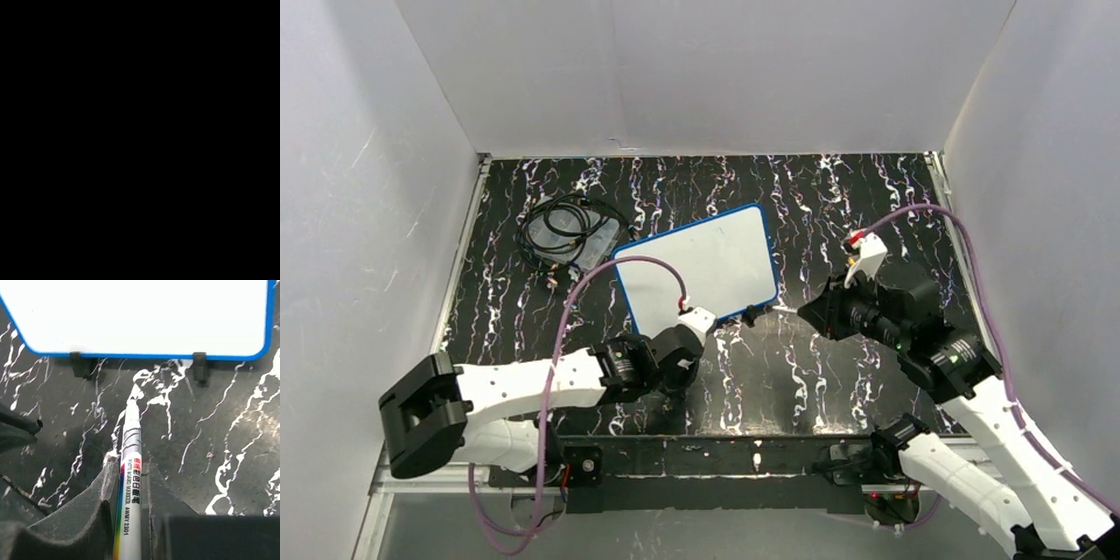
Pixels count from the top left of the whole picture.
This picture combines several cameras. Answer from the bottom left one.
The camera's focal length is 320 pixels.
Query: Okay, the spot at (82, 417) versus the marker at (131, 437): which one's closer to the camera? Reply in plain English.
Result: Of the spot at (82, 417) and the marker at (131, 437), the shallower in depth is the marker at (131, 437).
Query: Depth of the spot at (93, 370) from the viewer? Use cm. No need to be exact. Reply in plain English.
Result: The spot at (93, 370) appears at a camera distance of 41 cm.
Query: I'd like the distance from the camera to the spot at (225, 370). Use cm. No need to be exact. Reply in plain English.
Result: The camera is separated from the spot at (225, 370) by 35 cm.
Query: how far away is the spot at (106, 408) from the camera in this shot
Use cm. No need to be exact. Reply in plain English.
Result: From the viewpoint of this photo, the spot at (106, 408) is 40 cm away.
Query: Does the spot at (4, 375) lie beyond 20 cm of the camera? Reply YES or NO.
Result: YES
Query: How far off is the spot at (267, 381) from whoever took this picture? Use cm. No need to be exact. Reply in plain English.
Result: The spot at (267, 381) lies at roughly 33 cm from the camera.
